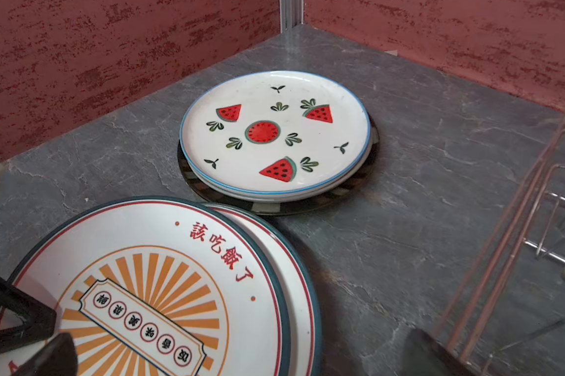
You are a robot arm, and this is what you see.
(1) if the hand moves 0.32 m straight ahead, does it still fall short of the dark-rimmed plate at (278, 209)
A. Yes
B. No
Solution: B. No
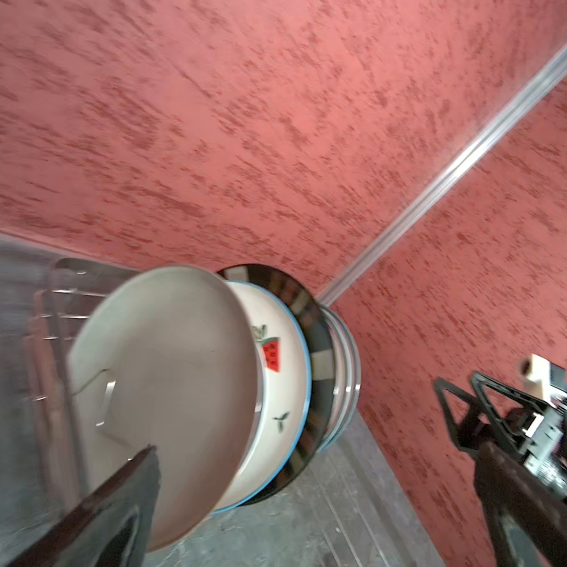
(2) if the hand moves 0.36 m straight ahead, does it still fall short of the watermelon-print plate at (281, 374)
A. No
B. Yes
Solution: A. No
